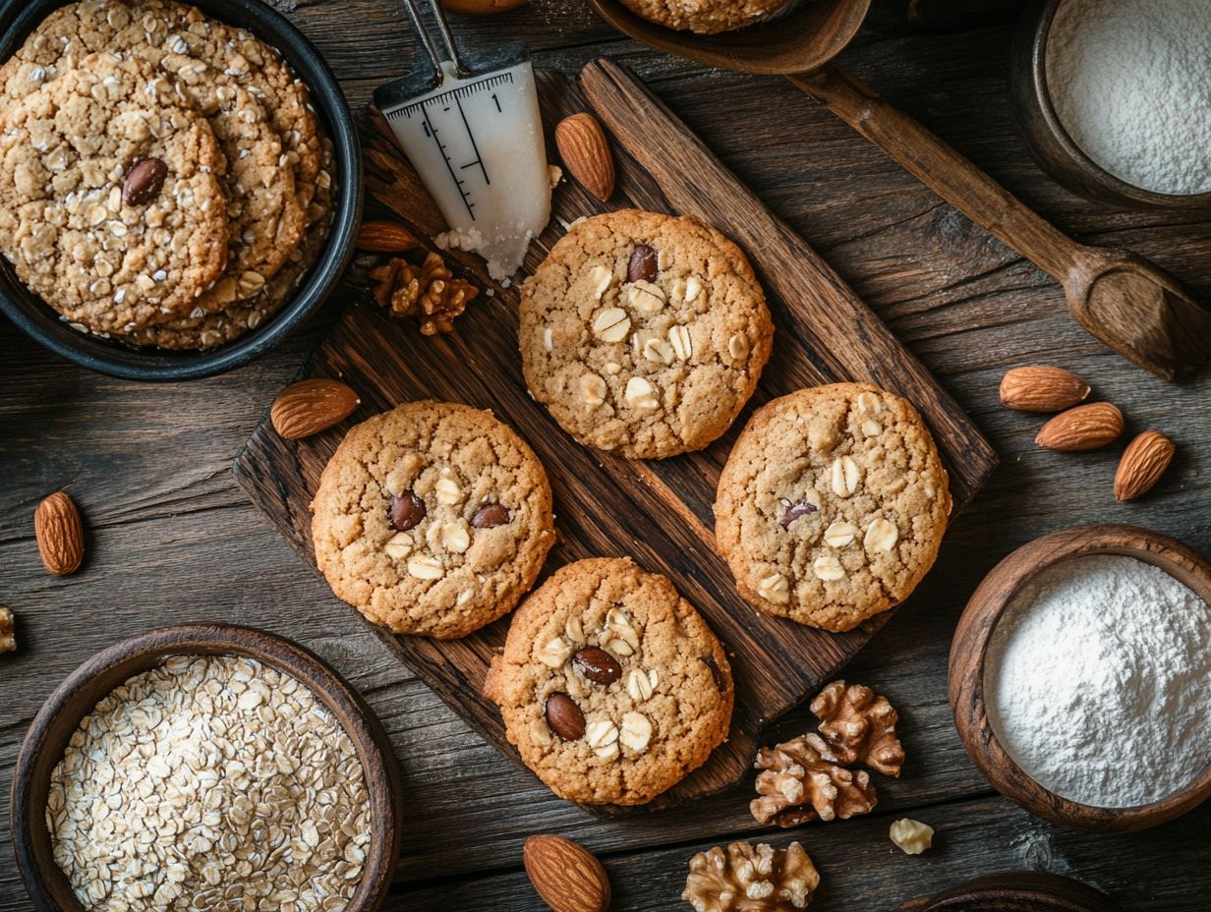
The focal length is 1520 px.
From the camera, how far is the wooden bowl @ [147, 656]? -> 40.3 centimeters
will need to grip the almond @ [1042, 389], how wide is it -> 1.3 centimeters
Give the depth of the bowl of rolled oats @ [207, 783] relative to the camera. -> 40.3 centimeters
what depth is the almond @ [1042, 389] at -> 43.2 centimeters
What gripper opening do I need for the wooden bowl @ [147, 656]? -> 9.7 centimeters
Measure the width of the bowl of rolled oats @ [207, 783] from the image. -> 10.4 centimeters
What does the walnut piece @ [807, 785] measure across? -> 2.6 centimeters
